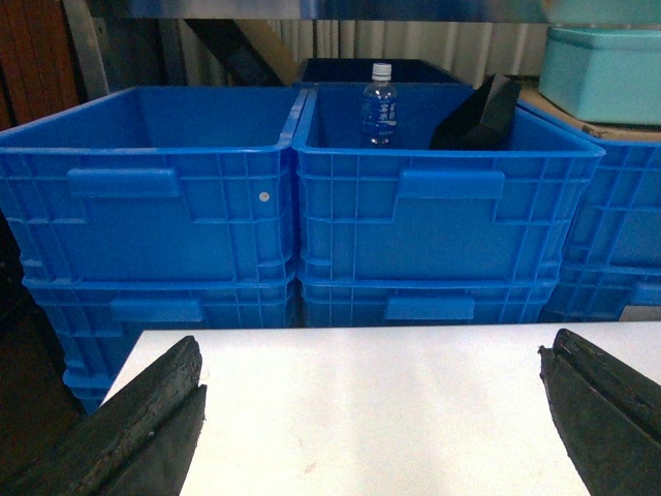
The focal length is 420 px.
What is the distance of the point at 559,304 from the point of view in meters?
0.55

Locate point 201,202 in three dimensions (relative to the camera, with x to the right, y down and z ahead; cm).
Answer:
(-13.9, -5.7, 41.9)

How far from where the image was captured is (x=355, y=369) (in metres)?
0.44

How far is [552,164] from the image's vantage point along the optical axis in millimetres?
413

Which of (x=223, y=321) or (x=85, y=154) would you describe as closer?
(x=85, y=154)

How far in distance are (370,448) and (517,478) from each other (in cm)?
12.1

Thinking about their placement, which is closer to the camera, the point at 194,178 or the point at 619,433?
the point at 619,433

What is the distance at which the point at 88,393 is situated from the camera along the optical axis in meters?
0.57

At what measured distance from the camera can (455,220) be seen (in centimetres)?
44.4

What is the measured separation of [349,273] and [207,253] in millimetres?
159

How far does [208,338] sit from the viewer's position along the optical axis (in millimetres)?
473

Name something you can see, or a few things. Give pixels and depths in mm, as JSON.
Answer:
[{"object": "white worktop", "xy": [372, 393], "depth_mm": 413}]

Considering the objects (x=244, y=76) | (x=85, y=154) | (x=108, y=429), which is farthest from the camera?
(x=244, y=76)

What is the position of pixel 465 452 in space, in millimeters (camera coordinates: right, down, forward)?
(107, 167, 356)

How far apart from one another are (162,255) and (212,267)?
0.05m

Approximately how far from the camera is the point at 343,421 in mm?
384

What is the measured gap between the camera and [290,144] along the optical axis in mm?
414

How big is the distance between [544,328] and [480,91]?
378 millimetres
